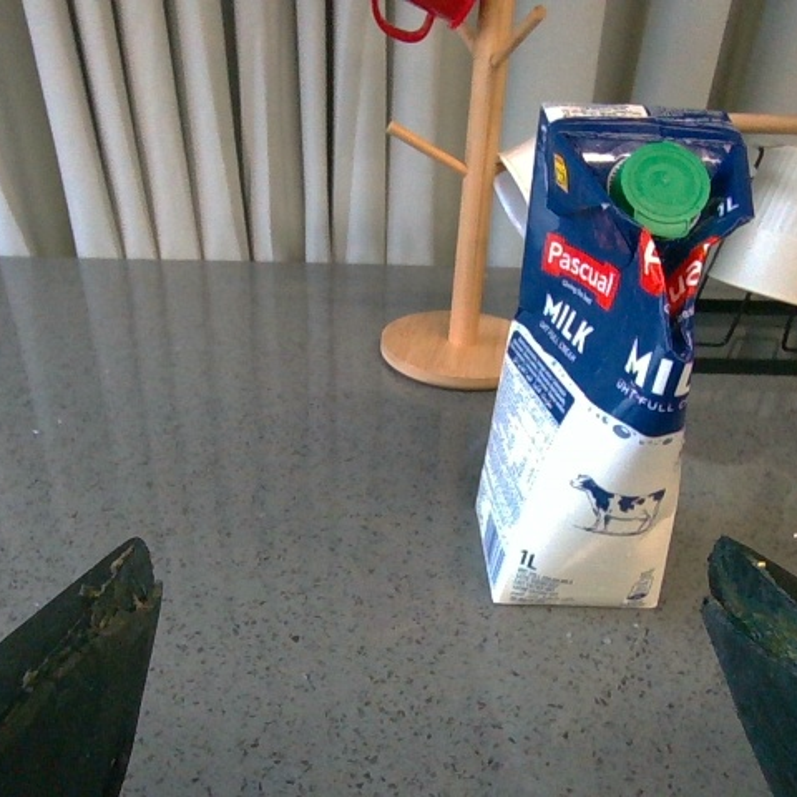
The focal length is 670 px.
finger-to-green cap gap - 177 millimetres
